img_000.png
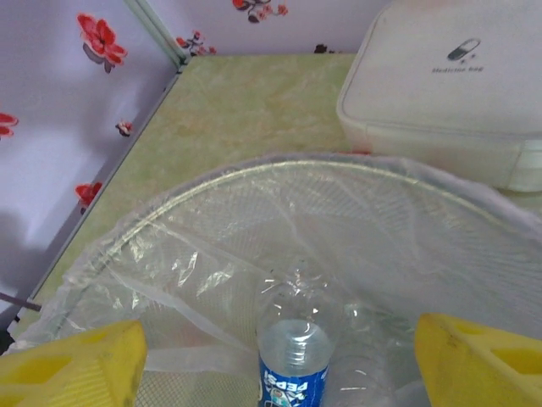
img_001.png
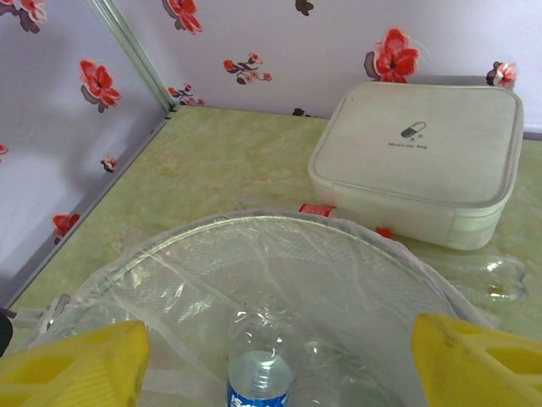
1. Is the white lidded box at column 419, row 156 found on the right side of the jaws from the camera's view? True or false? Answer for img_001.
true
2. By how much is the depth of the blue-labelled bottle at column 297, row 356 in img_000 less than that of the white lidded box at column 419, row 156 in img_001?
0.198 m
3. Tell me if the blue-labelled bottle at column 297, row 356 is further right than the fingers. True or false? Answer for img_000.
true
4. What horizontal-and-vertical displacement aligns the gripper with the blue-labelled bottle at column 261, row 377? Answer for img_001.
left 0.012 m, then down 0.176 m
